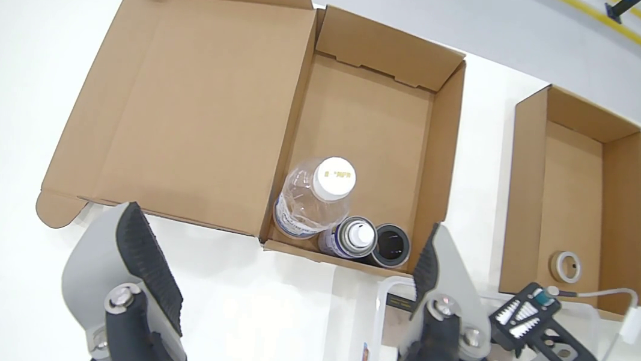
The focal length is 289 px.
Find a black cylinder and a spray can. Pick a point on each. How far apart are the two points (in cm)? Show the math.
Black cylinder: pixel (391, 249), depth ≈ 33.4 cm
Spray can: pixel (352, 237), depth ≈ 29.8 cm
Gap in the image plane ≈ 5.5 cm
Depth gap = 33.4 - 29.8 = 3.6 cm
Distance = √(gap in the image plane² + depth gap²) = √(5.5² + 3.6²) = 6.6 cm
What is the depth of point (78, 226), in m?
0.35
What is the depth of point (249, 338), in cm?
36.3
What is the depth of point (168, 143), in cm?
34.1
